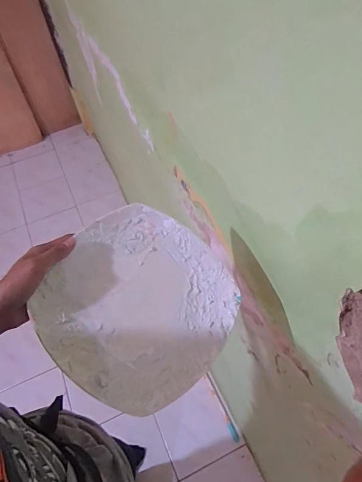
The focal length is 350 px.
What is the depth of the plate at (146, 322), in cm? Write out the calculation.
Edges: (193, 233), (75, 384)
True size ≈ 24.7 cm
Apparent size = sqrt((193 - 75)^2 + (384 - 233)^2) = 192 px
Depth = focal length * true size / apparent size = 350 * 24.7 / 192 = 45.0 cm
